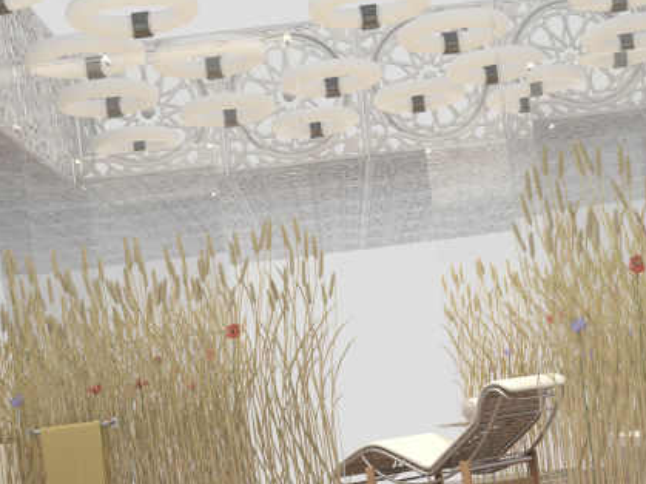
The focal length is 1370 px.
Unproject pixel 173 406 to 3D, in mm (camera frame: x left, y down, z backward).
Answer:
(714, 784, -6512)

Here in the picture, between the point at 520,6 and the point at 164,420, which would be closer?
the point at 520,6

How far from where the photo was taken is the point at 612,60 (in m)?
5.38

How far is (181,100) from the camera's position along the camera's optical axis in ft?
21.9

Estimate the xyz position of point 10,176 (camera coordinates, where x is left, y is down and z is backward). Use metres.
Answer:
(1.50, -0.31, -6.65)

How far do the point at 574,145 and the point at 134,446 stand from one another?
2580 millimetres

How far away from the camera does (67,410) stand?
6.52m

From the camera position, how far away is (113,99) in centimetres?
668

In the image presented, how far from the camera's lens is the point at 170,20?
7772 millimetres

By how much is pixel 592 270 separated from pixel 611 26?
960 mm

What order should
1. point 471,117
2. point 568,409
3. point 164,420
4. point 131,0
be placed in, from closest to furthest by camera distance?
point 568,409
point 164,420
point 131,0
point 471,117

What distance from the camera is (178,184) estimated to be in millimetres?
6630

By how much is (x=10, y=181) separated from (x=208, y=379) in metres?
1.35

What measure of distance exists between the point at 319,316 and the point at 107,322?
1.02 metres

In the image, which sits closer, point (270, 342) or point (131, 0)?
point (270, 342)

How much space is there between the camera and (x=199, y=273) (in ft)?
21.6

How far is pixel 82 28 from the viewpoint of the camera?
763cm

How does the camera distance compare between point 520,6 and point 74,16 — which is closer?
point 520,6

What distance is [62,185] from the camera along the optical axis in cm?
664

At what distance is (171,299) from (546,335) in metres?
2.05

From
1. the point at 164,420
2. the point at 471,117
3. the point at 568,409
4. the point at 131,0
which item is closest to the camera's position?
the point at 568,409

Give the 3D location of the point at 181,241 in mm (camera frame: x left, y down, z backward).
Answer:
(678, -1, -6598)

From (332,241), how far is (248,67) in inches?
432
